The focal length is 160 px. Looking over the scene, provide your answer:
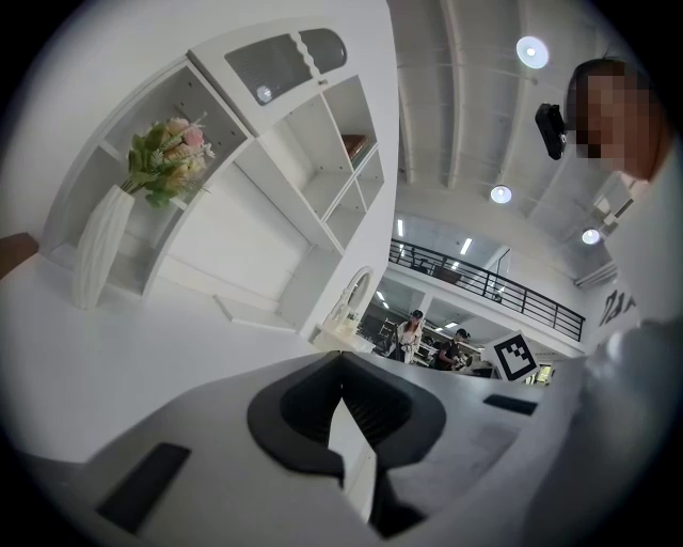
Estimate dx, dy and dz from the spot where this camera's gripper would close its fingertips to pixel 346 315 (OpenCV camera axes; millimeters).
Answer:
(55, 389, 1561)

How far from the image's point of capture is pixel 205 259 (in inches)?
21.22

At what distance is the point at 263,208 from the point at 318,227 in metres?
0.276

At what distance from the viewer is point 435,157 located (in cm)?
430.3

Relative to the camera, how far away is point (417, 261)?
496.6 cm

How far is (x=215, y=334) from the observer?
0.374m

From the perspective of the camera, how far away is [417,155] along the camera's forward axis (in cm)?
458.4

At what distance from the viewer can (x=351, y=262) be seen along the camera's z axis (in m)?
1.618

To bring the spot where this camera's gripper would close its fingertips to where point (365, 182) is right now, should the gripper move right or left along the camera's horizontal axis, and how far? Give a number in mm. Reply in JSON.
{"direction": "right", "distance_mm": 176}

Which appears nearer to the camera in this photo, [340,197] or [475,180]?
[340,197]

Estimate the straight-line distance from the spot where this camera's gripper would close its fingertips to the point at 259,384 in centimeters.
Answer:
6.6

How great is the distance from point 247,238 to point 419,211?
585.1 cm

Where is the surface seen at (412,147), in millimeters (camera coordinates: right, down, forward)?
(2467, -4315, 4427)

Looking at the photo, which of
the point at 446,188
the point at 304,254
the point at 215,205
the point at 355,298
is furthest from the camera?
the point at 446,188

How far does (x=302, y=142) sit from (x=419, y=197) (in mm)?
5994

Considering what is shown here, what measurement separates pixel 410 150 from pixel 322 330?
6.200 metres

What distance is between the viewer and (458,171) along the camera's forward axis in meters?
4.426

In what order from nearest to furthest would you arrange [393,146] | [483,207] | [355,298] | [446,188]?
[393,146], [355,298], [483,207], [446,188]

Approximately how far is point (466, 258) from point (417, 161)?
12.511ft

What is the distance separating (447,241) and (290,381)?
6258 millimetres

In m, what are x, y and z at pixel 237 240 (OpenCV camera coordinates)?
(-0.454, -0.146, 0.636)

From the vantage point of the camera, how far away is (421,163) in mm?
4810

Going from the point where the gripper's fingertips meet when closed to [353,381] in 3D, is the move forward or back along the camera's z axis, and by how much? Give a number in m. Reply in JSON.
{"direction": "back", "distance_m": 0.020}

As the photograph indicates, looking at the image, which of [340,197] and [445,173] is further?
[445,173]

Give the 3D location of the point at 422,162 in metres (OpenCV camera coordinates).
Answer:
(2.928, -3.982, 4.753)

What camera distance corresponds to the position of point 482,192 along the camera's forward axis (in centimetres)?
441.6

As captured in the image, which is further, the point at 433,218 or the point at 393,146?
the point at 433,218
